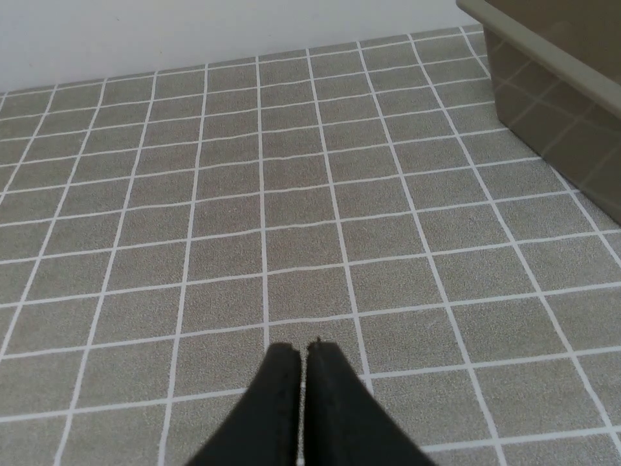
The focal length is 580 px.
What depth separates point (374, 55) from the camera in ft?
1.76

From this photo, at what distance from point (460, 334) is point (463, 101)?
234 mm

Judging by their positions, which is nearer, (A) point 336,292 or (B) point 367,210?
(A) point 336,292

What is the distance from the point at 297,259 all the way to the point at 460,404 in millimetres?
123

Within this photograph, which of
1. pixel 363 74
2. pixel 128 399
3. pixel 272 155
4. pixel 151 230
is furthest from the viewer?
pixel 363 74

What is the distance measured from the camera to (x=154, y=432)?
0.26 meters

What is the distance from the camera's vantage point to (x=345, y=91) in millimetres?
489

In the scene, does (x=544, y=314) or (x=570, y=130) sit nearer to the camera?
(x=544, y=314)

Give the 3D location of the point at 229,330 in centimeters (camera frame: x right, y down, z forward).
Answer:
(-4.2, 5.1, 30.2)

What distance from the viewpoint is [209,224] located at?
0.37m

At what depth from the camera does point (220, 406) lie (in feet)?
0.88

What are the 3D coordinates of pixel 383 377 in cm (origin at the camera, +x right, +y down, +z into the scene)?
(3.4, 6.8, 27.5)

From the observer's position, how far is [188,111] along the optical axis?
48.1cm

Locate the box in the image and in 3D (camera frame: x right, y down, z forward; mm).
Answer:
(585,85), at (130, -70, 284)

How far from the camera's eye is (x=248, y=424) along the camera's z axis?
0.08 m

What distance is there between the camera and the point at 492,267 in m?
0.32

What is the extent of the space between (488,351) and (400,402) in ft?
0.17

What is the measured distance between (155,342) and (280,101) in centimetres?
25.3
